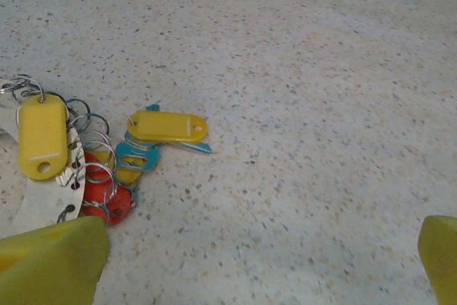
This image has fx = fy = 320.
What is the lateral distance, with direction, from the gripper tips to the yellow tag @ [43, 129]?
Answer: 11.5 centimetres left
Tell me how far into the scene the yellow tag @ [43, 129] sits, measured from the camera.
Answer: approx. 16.4 centimetres
